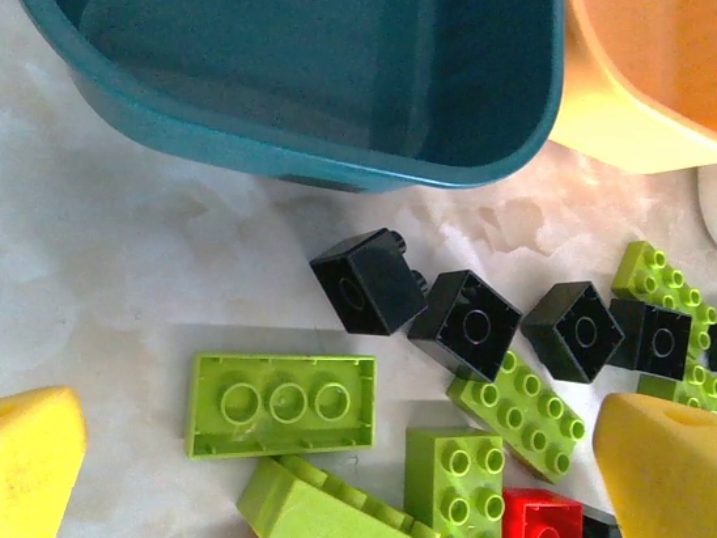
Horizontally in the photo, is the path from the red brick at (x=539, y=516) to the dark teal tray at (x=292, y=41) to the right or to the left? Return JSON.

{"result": "left"}

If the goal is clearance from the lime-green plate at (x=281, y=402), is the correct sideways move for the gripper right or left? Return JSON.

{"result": "right"}

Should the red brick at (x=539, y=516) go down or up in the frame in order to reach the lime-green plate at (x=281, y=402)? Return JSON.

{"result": "up"}

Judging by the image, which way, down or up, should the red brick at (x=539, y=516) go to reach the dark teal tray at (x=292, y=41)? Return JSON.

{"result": "up"}

